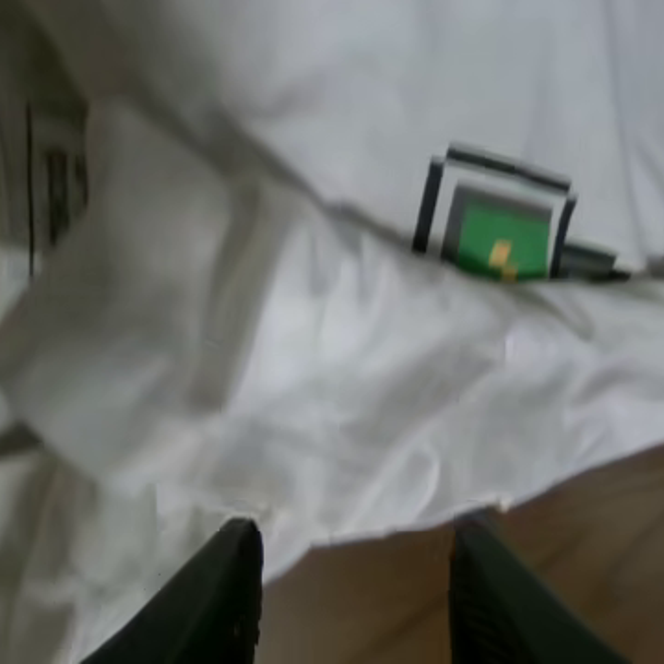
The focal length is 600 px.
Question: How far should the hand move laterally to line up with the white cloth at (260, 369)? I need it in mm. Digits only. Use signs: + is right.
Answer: -22

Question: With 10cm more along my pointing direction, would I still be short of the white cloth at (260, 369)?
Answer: no

